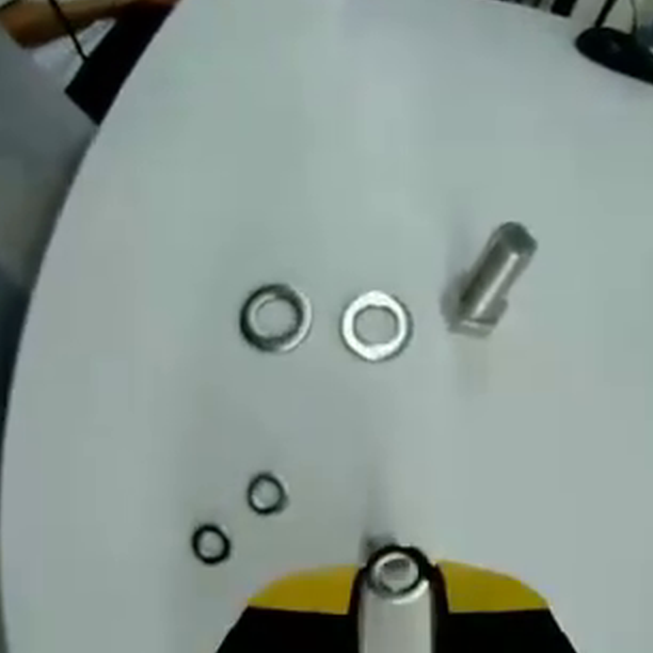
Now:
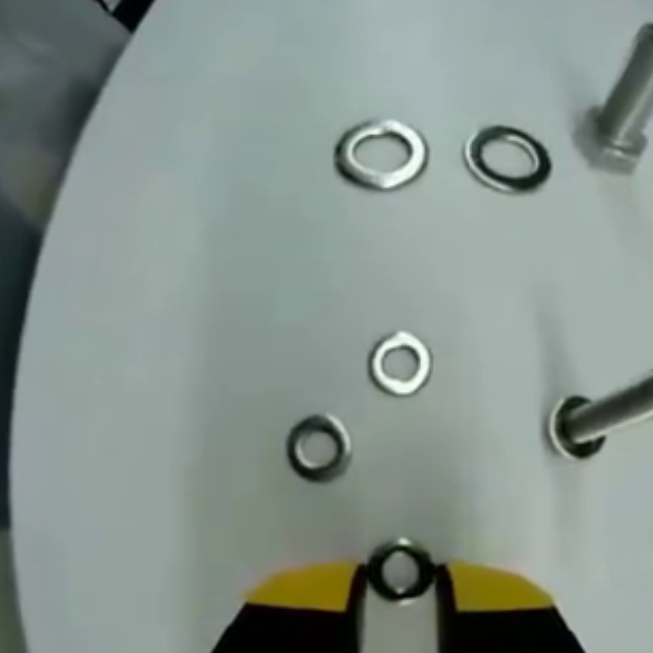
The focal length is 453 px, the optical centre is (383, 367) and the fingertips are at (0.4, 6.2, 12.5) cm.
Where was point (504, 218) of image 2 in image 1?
[364, 383]
